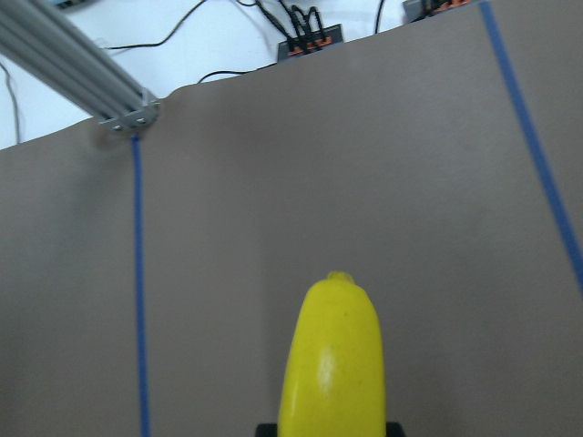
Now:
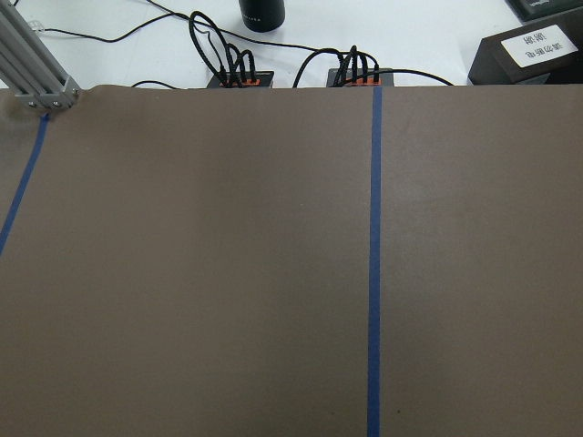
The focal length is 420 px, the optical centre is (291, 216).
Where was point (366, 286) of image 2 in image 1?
[548, 228]
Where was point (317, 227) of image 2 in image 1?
[467, 176]
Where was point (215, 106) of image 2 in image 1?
[305, 76]
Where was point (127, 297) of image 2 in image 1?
[281, 300]
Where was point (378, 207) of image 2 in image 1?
[532, 136]
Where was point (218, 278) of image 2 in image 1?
[372, 258]
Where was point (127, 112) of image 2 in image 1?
[215, 109]
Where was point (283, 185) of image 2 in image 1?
[411, 140]
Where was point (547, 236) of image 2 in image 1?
out of view
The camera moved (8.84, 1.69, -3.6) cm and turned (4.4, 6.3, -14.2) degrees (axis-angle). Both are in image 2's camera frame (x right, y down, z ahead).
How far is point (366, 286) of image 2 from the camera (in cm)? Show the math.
Same point in image 1: (548, 228)
Lens distortion: small
With the camera's turn undone = (548, 228) rotated by (-4.4, -6.3, 14.2) degrees = (477, 313)
Parallax in x = 477 - 366 = 111 px
Pixels from centre = 477 - 291 = 186 px
Depth = (focal length * move right - pixels from centre * move ahead) / parallax = (420 * 8.84 - 186 * (-3.6)) / 111 = (3712.8 - (-669.6)) / 111 = 4382.4 / 111 = 39.5 cm
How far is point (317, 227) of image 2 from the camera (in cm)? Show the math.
Same point in image 1: (467, 176)
Lens distortion: small
With the camera's turn undone = (467, 176) rotated by (-4.4, -6.3, 14.2) degrees = (416, 246)
Parallax in x = 416 - 317 = 99 px
Pixels from centre = 416 - 291 = 125 px
Depth = (focal length * move right - pixels from centre * move ahead) / parallax = (420 * 8.84 - 125 * (-3.6)) / 99 = (3712.8 - (-450)) / 99 = 4162.8 / 99 = 42.0 cm
